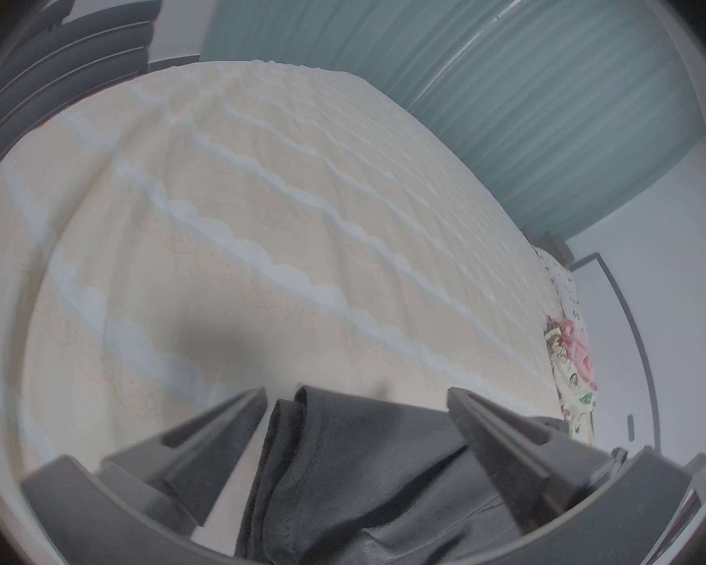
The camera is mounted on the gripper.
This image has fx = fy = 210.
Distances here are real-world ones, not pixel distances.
Measure how far the point at x=184, y=146 and the point at x=482, y=224 are from each other.
23.6 inches
Measure how far the point at x=473, y=354 and the point at x=506, y=255 are from each other.
17.8 inches
Measure how far the point at x=526, y=229 and the point at x=308, y=107 are from each other.
77.1 inches
Which is closer: the point at x=473, y=354, the point at x=308, y=107?
the point at x=473, y=354
What is the distance between the camera and the point at x=476, y=436?
2.5 inches
Tell me the distance from the viewpoint to the point at x=506, y=255.
19.9 inches
